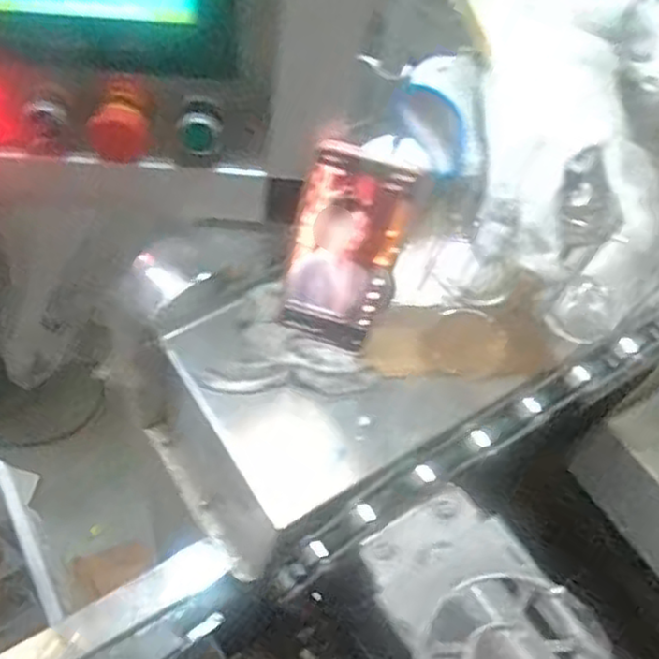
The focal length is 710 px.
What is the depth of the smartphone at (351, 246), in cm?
52.4
